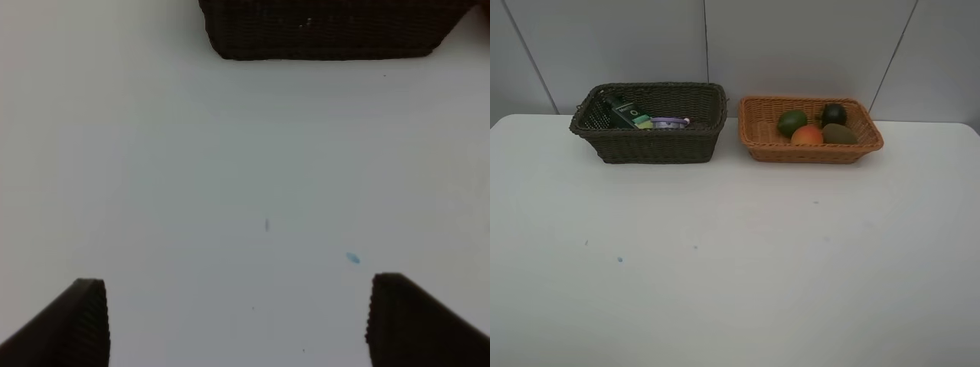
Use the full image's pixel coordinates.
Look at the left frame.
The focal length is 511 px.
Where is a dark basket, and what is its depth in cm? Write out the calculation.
Pixel: (329, 21)
Edges: (202, 11), (468, 11)
Apparent size = 468 - 202 = 266 px
Actual size ≈ 25.1 cm
Distance = focal length · actual size / apparent size = 511 · 25.1 / 266 = 48.2 cm
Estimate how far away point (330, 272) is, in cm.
40.4
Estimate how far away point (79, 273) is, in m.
0.390
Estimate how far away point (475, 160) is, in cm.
48.5
